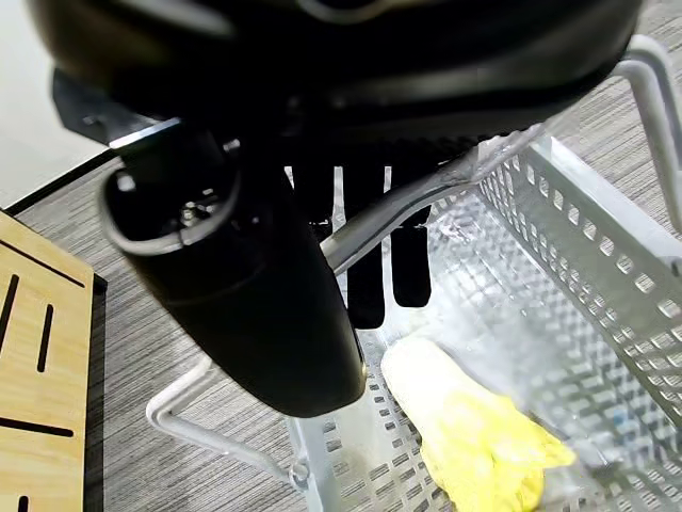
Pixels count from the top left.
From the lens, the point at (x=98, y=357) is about 88.7 cm away.
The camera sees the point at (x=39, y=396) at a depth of 67.2 cm.
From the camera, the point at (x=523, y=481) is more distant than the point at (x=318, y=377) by 19.9 cm.
